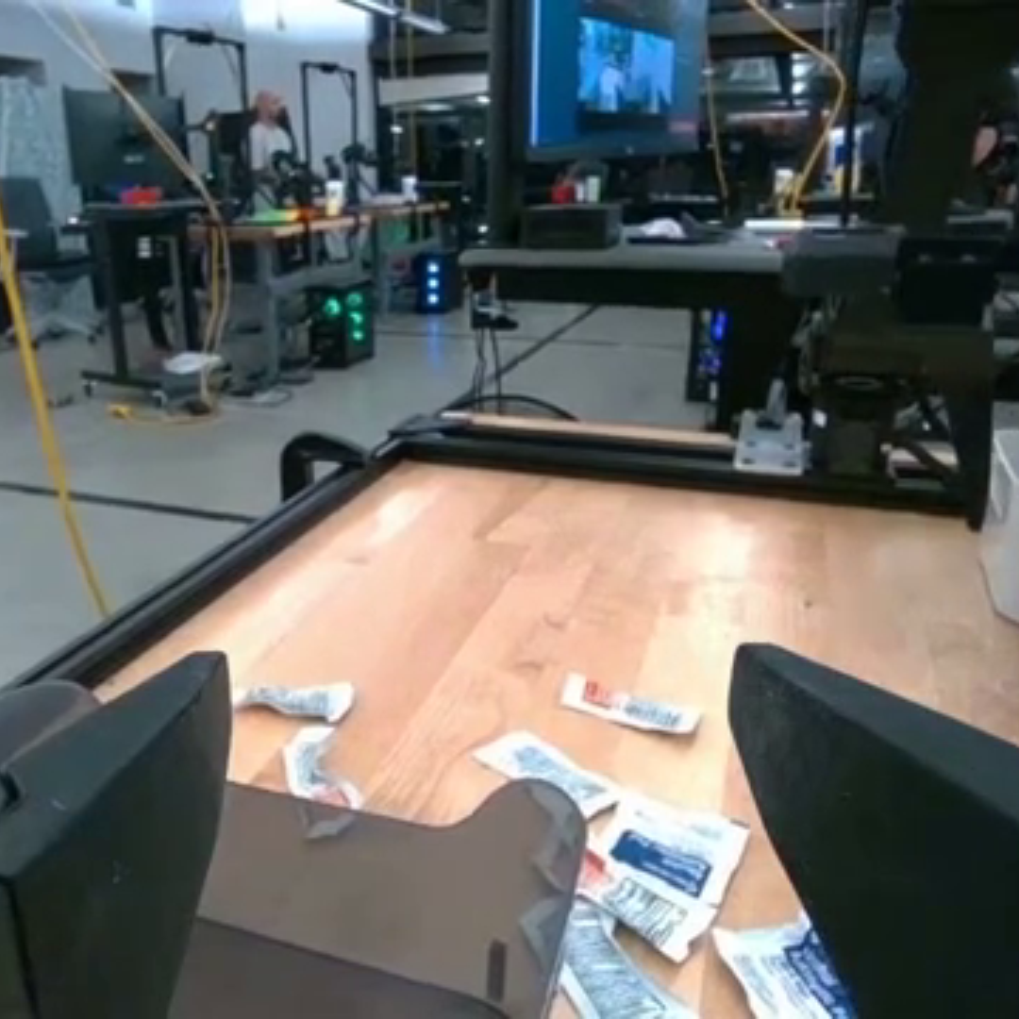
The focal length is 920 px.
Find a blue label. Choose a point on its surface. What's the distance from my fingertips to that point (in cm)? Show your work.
Where the fingertips would meet: at (475, 679), depth ~ 11.0 cm
Blue label: at (669, 864), depth ~ 33.2 cm
Forward = object depth - fingertip depth = 33.2 - 11.0 = 22.2 cm
Right of the fingertips ~ 9.1 cm
Down from the fingertips ~ 10.6 cm
Total distance = sqrt(forward**2 + right**2 + down**2) = sqrt(22.2**2 + 9.1**2 + 10.6**2) = 26.2 cm
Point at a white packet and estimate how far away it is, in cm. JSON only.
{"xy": [516, 754], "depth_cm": 40.1}
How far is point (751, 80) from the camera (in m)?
3.154
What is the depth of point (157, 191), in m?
4.553
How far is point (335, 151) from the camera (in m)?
5.065
